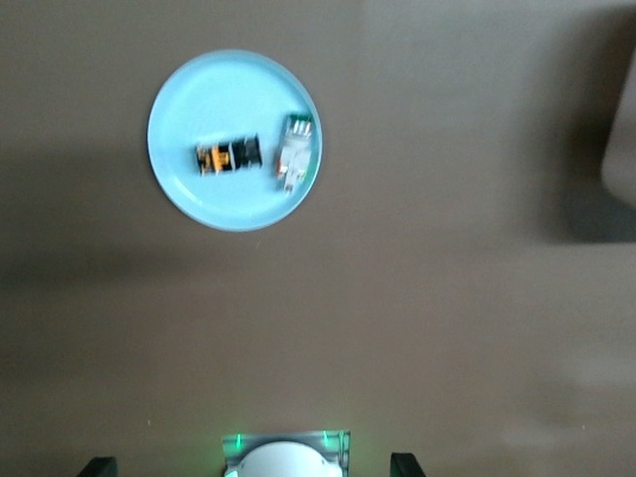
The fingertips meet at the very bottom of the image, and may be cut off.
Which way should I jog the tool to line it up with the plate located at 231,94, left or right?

left

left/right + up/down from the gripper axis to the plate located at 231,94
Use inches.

left by 1.9 in; up by 9.4 in

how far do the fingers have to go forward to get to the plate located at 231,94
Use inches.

approximately 13.4 in

